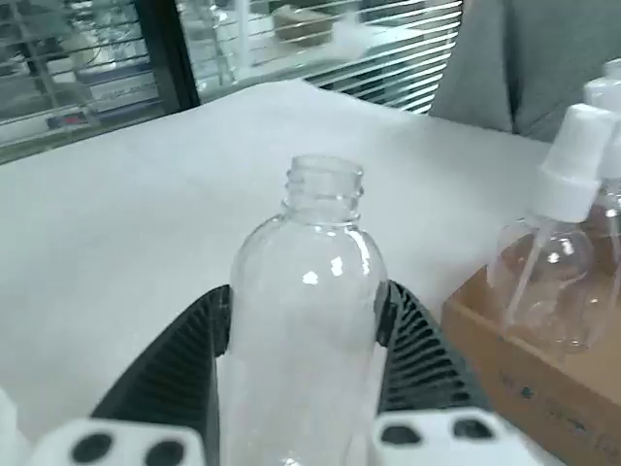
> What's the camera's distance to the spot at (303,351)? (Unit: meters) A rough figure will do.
0.12
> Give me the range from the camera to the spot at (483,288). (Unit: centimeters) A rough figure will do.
23
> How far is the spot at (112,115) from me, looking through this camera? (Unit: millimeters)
771
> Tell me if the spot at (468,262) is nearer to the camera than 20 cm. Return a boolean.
False
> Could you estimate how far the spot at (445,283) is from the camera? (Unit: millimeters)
308
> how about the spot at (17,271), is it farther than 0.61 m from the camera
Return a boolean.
False
